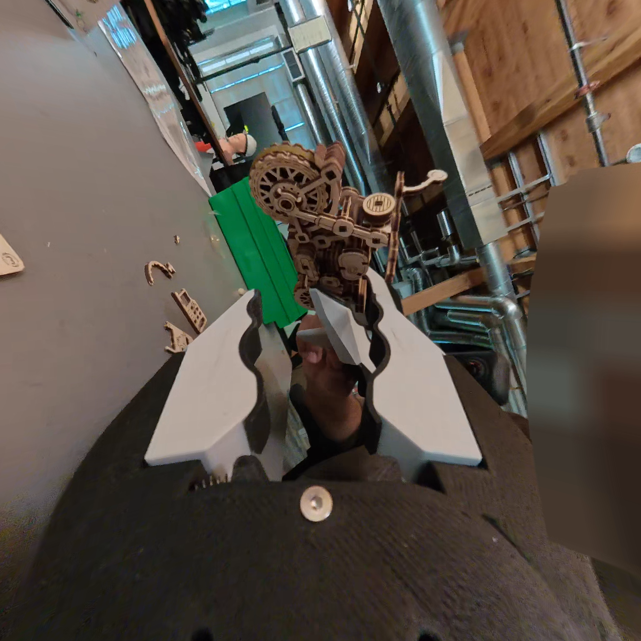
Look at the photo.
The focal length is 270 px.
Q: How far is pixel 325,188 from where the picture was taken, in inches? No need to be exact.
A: 4 inches
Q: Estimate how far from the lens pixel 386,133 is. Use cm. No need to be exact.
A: 433 centimeters
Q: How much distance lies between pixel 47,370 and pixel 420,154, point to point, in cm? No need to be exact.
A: 483 centimeters
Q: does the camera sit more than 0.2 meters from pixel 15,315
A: no
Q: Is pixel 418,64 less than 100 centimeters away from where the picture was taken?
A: no
